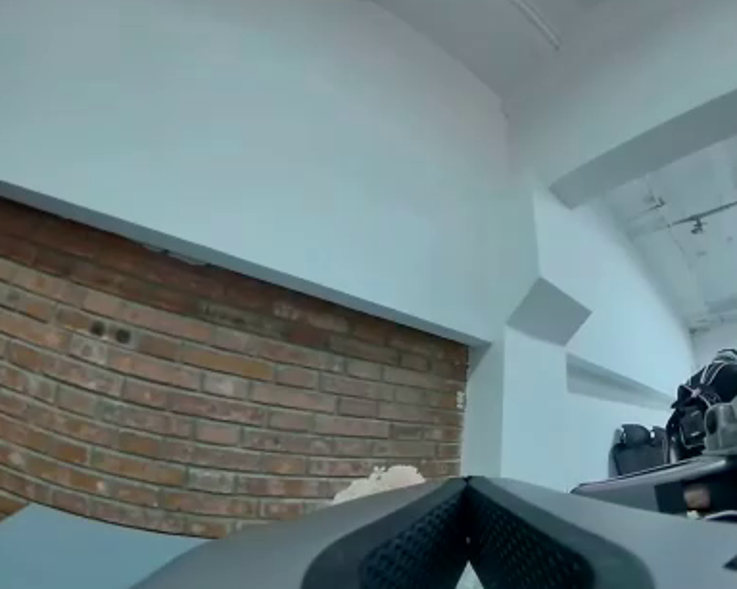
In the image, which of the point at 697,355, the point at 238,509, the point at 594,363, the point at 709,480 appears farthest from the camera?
the point at 697,355

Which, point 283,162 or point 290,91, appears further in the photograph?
point 290,91

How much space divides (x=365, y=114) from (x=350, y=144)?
19.2 cm

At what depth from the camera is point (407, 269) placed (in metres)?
0.897

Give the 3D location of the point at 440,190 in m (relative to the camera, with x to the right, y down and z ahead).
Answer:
(0.257, -0.402, 1.073)

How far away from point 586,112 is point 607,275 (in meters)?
1.217

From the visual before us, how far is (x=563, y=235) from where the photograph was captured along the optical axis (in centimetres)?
101.8

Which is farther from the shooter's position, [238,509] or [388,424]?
[388,424]

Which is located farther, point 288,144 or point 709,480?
point 288,144

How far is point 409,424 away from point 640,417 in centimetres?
236.8

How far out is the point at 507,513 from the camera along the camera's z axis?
6.5cm

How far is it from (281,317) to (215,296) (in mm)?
182

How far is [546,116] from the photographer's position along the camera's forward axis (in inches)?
49.08

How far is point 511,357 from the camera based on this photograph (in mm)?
896

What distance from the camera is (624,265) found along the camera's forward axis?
1907mm

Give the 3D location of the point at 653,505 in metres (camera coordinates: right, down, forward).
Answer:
(0.145, 0.114, 0.079)

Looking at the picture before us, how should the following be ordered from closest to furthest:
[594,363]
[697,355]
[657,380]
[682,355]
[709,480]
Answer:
1. [709,480]
2. [594,363]
3. [657,380]
4. [682,355]
5. [697,355]

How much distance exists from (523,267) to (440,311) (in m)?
0.353

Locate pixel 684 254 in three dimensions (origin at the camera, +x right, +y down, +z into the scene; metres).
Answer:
(3.344, -0.604, 1.976)

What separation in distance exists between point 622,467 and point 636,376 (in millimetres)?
676

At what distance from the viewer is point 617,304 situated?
1.583 meters

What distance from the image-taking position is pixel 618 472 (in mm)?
1177

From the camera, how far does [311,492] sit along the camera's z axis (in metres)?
0.703
